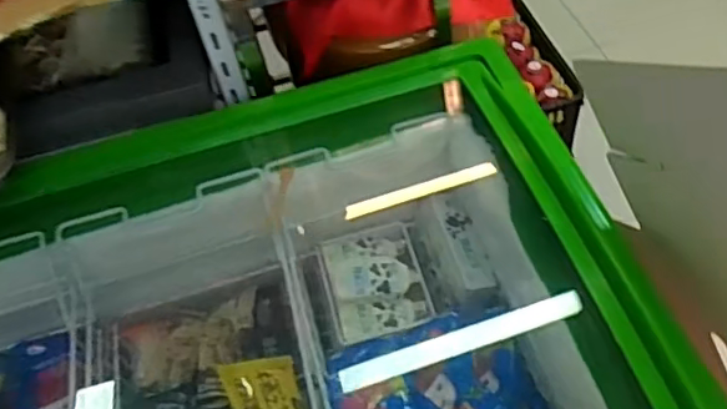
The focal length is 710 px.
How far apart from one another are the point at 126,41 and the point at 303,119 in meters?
0.39

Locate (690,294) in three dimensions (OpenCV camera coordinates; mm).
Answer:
(367, 101, 777)

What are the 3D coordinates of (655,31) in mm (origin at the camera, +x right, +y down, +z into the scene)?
(856, -506, 1972)

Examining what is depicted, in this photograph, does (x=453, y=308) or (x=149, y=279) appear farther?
(x=149, y=279)

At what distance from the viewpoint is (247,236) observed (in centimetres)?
110.8

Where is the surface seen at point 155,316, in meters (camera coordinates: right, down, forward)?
(-0.308, 0.163, 1.101)

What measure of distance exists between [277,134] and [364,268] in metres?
0.24

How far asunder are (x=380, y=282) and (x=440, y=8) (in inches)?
15.52

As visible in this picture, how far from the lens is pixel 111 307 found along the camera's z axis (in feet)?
3.36

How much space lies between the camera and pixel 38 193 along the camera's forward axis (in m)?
0.90

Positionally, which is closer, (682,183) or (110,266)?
(682,183)

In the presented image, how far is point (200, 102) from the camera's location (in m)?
1.01

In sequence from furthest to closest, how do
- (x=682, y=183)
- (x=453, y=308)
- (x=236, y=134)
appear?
1. (x=236, y=134)
2. (x=453, y=308)
3. (x=682, y=183)

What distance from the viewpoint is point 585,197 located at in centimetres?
75.5

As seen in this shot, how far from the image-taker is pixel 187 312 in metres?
1.11

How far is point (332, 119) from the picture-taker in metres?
1.09

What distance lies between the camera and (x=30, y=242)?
0.94m

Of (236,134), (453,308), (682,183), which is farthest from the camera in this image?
(236,134)

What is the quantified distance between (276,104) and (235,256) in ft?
0.81

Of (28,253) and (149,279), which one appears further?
(149,279)

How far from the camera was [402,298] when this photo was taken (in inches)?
38.78

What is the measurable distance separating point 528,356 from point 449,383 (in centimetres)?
10.5

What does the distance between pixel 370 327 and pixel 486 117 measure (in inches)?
12.80
